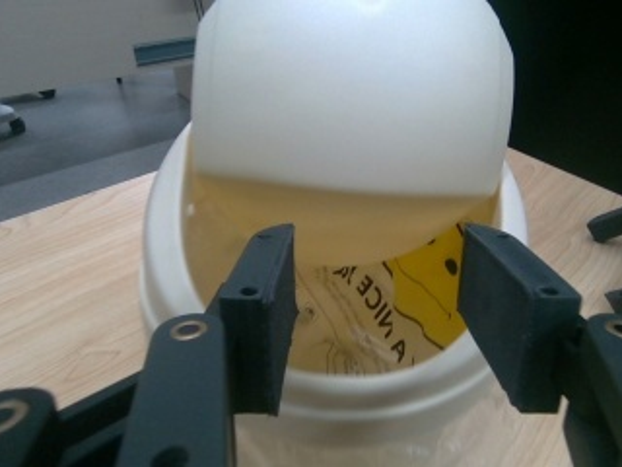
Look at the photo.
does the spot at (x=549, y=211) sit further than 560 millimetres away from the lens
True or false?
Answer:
False
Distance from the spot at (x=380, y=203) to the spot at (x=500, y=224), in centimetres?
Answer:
3.9 centimetres
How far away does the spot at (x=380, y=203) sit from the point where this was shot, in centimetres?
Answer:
11.9 centimetres
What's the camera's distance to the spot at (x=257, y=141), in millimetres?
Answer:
115 millimetres
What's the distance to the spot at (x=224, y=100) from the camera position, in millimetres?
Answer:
113 millimetres
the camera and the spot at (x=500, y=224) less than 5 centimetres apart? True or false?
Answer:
False
